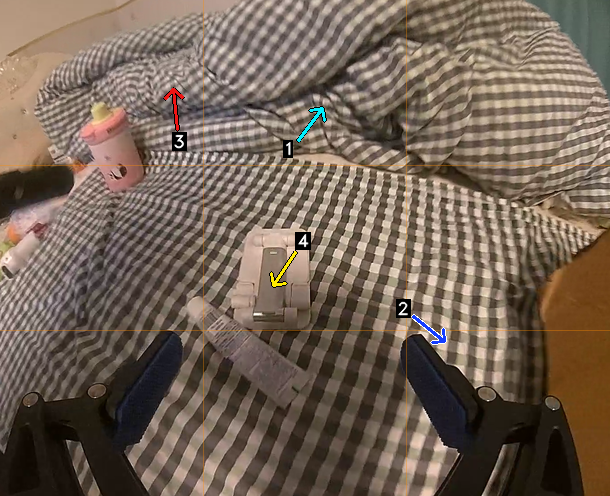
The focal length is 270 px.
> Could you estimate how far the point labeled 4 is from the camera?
roughly 9.0 inches
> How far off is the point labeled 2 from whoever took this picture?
roughly 7.8 inches
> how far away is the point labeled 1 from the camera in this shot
roughly 14.2 inches
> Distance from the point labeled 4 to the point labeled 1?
roughly 10.8 inches
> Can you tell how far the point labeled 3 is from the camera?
roughly 14.1 inches
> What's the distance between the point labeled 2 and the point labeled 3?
roughly 19.6 inches
